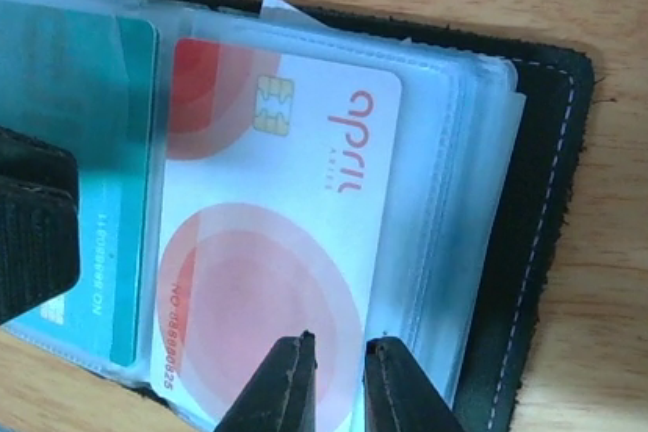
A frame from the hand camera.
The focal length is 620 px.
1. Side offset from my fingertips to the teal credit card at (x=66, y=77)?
Left: 6.5 centimetres.
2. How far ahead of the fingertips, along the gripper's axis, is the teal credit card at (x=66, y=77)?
6.7 centimetres.
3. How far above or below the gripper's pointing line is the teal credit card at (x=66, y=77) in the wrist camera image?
Up: 2.4 centimetres.
